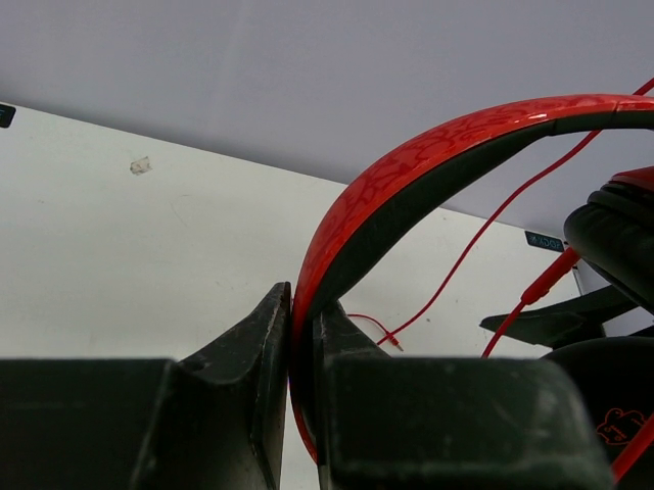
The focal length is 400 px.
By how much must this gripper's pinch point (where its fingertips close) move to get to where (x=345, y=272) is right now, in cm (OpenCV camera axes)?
(1.2, -1.0, -4.2)

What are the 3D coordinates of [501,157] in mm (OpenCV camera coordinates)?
(46, -23, 101)

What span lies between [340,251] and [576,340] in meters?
0.311

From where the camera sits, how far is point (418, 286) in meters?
0.637

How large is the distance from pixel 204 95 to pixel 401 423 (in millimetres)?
542

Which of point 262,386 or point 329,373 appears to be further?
point 262,386

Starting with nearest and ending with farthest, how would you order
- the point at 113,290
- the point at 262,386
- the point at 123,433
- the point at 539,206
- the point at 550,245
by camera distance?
the point at 123,433 → the point at 262,386 → the point at 113,290 → the point at 539,206 → the point at 550,245

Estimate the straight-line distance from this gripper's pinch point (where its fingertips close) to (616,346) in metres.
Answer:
0.123

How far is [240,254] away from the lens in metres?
0.538

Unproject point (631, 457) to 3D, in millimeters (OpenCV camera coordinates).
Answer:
(106, 71, 135)

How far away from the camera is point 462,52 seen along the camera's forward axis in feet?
1.476

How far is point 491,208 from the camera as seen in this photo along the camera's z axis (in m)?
0.747

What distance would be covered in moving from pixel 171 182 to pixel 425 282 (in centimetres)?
41.2

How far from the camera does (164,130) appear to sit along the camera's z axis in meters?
0.562

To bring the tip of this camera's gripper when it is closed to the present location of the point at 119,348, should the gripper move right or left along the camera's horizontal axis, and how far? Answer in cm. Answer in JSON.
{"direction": "left", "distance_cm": 21.3}

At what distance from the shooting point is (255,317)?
0.106m

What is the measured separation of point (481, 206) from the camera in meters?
0.743

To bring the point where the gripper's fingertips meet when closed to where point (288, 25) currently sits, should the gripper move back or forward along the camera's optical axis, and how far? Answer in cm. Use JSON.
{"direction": "forward", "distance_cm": 27.1}

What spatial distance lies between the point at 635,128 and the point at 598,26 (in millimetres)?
440

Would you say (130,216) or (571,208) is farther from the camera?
(571,208)

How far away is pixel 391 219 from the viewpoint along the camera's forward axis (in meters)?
0.104

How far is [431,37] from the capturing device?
0.434 meters

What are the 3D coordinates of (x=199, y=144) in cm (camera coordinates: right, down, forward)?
(-17.6, -15.4, 59.0)

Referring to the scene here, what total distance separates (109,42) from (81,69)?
0.062 meters

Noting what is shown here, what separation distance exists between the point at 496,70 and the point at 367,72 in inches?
6.04

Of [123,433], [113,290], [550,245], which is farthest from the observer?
[550,245]

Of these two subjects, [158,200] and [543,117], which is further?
[158,200]
